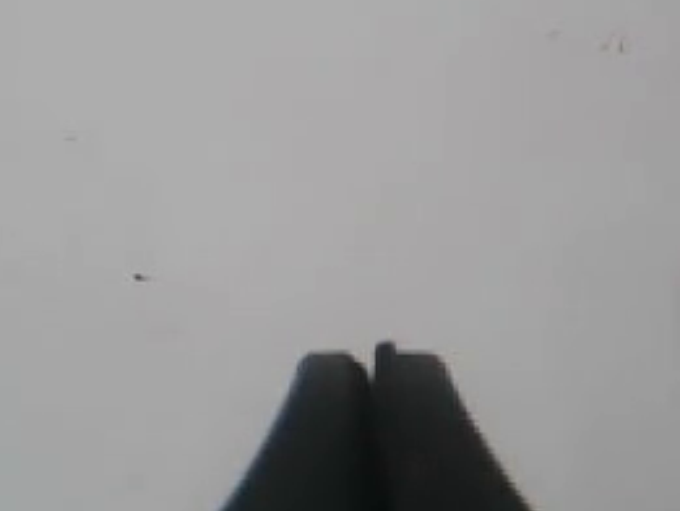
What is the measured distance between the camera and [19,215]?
12.10 inches

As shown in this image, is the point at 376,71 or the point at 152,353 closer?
the point at 152,353

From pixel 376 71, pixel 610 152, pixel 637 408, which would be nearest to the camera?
pixel 637 408

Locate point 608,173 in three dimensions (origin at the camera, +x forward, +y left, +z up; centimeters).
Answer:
(30.9, -6.5, 2.0)

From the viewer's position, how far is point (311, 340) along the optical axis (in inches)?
11.02

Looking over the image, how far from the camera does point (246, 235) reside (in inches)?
11.83

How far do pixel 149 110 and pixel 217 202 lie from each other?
38 millimetres

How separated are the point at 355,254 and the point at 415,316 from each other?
22mm

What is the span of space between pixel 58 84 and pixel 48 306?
0.245 ft

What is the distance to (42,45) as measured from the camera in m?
0.348

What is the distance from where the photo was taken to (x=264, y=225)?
0.302m

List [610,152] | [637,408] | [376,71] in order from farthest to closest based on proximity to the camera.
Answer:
1. [376,71]
2. [610,152]
3. [637,408]

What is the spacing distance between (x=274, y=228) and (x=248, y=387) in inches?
1.72

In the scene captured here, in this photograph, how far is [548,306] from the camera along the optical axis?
28.4 cm

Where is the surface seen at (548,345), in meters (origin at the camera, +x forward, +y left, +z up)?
(0.277, -0.044, -0.019)

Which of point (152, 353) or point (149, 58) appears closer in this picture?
point (152, 353)

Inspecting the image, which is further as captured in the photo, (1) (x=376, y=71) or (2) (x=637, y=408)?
(1) (x=376, y=71)

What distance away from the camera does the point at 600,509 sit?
253 millimetres

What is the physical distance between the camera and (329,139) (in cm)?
32.0

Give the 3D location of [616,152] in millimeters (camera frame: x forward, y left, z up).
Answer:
(313, -68, 25)

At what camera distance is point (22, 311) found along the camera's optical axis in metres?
0.288

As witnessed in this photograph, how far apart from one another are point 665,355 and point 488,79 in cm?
9.3

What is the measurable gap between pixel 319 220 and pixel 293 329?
0.032m
